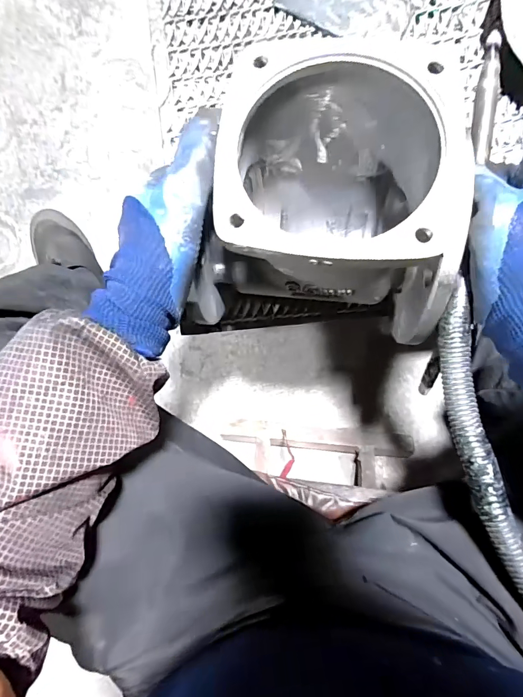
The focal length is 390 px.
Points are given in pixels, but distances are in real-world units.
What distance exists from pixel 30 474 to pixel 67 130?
64.1cm

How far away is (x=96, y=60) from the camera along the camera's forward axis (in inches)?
24.59

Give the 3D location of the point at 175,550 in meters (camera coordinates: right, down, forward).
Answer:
(-0.065, 0.152, 0.294)

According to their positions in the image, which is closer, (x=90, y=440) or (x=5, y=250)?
(x=90, y=440)

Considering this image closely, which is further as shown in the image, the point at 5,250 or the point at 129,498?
the point at 5,250

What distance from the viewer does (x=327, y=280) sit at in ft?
1.009

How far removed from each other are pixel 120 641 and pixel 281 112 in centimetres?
41.8

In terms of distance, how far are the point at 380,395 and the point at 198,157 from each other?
50.5cm

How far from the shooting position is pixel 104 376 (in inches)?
9.31

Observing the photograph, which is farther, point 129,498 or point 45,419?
point 129,498

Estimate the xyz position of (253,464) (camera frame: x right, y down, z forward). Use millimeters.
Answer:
(-12, 186, 627)

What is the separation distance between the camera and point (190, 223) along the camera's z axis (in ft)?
0.803

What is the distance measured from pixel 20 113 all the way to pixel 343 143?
0.606 meters

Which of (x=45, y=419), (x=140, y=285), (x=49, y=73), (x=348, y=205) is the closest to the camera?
(x=45, y=419)

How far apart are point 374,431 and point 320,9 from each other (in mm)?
557

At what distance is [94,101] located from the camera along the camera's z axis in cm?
63.3

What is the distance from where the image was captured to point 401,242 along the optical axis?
23.9 cm

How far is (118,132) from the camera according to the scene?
0.632m

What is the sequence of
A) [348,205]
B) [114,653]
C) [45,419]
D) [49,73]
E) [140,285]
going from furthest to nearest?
[49,73] > [348,205] > [114,653] > [140,285] > [45,419]

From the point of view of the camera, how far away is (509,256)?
0.771 feet

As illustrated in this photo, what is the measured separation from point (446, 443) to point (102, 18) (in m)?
0.874

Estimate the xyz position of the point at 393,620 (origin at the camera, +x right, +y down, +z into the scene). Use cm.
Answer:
(9.2, 18.9, 27.2)

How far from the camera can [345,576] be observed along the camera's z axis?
0.293 meters
